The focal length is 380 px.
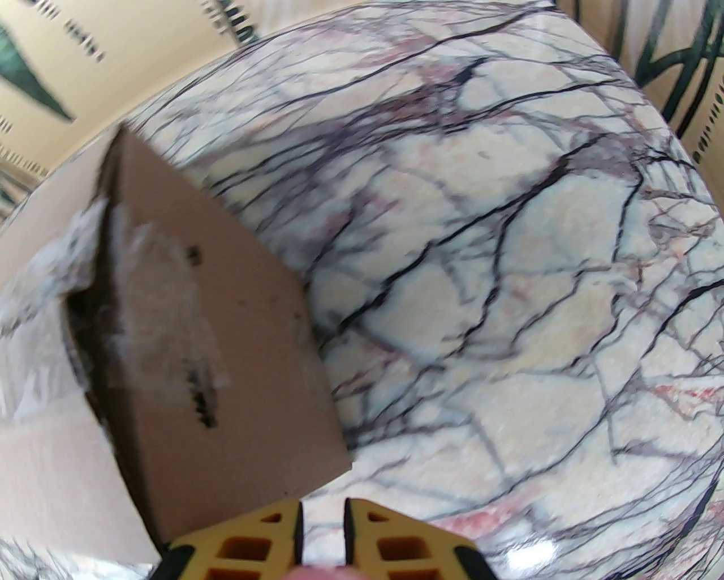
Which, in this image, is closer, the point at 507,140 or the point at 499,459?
the point at 499,459

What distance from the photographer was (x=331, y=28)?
0.332 metres

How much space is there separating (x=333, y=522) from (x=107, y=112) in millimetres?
543

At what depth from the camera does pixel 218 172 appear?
308 millimetres

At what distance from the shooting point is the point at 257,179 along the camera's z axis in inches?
11.50

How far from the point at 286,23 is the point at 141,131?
21.5 cm

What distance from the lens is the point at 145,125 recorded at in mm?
375

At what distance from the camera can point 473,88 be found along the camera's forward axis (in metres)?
0.259

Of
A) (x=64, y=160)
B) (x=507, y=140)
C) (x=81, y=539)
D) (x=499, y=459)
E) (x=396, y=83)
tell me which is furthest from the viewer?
(x=64, y=160)

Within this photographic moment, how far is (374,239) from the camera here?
0.247m

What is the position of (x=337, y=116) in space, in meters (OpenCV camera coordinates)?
(0.010, -0.145, 0.288)

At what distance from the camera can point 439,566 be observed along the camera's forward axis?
5.3 cm

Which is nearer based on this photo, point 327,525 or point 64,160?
point 327,525

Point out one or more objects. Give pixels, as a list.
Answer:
- box (214,352)

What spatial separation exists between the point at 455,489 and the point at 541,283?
0.134 meters

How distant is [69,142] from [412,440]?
1.899ft

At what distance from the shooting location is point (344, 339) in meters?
0.234

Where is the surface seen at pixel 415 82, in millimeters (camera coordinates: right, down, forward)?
(76, -178, 277)
